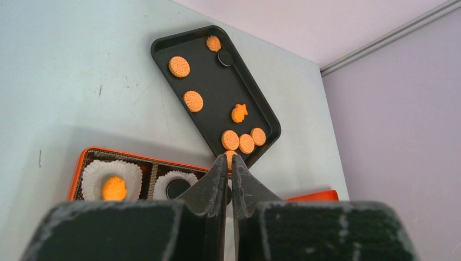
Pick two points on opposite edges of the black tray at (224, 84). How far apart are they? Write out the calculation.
Real size ≈ 34.2 cm
Edges: (182, 33), (258, 157)
Size in the image = √((258 - 182)² + (157 - 33)²) = 145 px
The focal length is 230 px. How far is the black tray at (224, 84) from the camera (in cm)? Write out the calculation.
Depth = focal length · real size / size in the image = 230 · 34.2 / 145 = 54.2 cm
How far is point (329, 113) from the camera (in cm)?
89.2
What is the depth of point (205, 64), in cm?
57.2
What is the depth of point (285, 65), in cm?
79.3
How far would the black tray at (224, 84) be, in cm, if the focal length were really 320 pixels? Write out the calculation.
Depth = focal length · real size / size in the image = 320 · 34.2 / 145 = 75.5 cm
